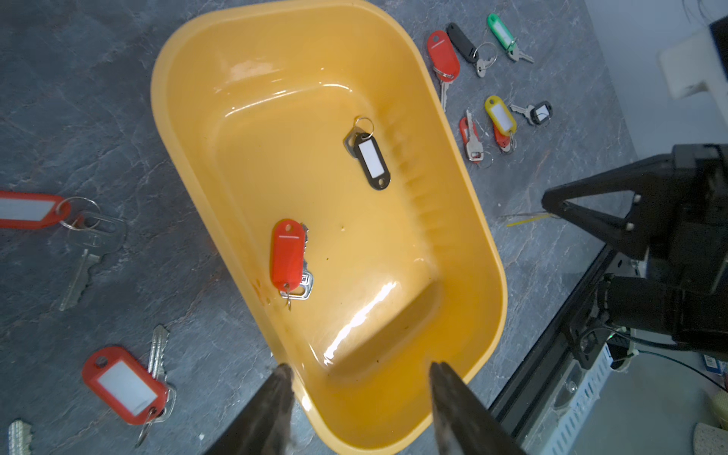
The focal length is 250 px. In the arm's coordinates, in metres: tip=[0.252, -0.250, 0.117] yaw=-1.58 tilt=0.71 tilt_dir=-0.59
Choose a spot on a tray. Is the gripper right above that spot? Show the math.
Tray: pixel (341, 228)
Going straight down, the gripper lands at: (300, 315)
Gap right in the picture ~ 0.031 m
Gap up in the picture ~ 0.063 m
Picture right, in the arm's axes = (cos(yaw), sin(yaw)) = (cos(-1.58), sin(-1.58)) = (-0.009, -1.000)
Picture up, in the arm's axes = (-sin(yaw), cos(yaw)) = (1.000, -0.009)
Move = gap right * picture right + gap up * picture up = 0.031 * (-0.009, -1.000) + 0.063 * (1.000, -0.009) = (0.063, -0.032) m
Target = tip + move = (0.252, -0.250) + (0.063, -0.032) = (0.315, -0.282) m
Length of the move = sqrt(0.063**2 + (-0.032)**2) = 0.071 m
Lined up (within 0.02 m)? 0.071 >= 0.02, so no
